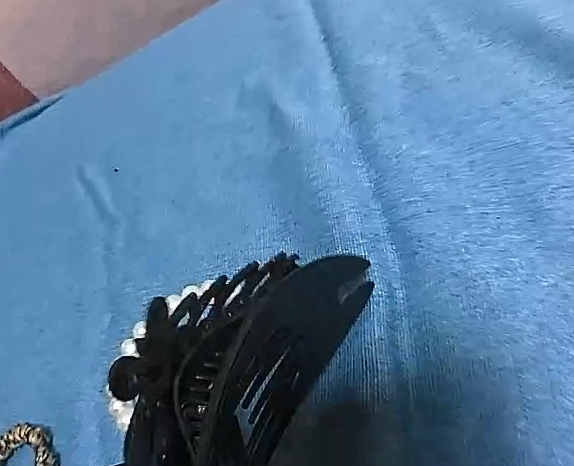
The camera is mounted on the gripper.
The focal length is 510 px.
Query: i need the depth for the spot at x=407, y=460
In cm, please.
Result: 12.9 cm
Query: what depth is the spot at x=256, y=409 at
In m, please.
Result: 0.128 m
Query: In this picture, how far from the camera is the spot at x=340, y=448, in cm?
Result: 14.1 cm
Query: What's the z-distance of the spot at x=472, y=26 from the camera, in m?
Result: 0.227 m
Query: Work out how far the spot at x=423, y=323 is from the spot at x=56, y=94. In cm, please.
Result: 49.7 cm
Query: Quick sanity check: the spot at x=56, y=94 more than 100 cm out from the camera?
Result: No
